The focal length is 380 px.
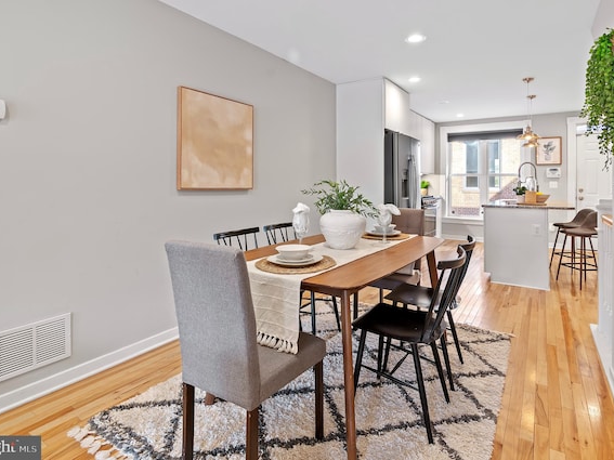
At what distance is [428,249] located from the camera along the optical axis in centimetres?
226

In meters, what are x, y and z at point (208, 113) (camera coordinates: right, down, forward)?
(-0.78, -0.93, 3.01)

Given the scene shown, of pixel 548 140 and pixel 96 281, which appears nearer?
pixel 96 281

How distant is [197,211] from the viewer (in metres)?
3.03

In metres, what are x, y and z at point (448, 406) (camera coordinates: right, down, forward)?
(0.74, 0.92, 1.96)

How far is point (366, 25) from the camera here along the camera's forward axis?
10.1ft

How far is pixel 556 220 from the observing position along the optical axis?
669cm

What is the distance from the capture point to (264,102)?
11.9ft

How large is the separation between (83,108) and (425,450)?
8.46 ft

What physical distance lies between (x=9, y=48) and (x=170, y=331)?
201 cm

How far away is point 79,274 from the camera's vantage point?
2308mm

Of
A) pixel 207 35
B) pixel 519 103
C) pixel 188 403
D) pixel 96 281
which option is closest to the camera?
pixel 188 403

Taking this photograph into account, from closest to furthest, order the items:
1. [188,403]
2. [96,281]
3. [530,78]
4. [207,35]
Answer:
1. [188,403]
2. [96,281]
3. [207,35]
4. [530,78]

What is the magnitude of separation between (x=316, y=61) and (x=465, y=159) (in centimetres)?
491

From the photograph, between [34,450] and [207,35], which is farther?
[207,35]

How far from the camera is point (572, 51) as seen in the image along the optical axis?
3.66 meters

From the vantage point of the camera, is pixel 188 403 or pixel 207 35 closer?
pixel 188 403

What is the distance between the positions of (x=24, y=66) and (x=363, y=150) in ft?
11.1

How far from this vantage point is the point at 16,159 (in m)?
2.01

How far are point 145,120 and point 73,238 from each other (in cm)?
92

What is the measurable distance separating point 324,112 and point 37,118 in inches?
121

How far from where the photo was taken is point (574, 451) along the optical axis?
5.31 ft

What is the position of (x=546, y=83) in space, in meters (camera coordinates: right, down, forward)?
(3.06, -1.87, 4.78)
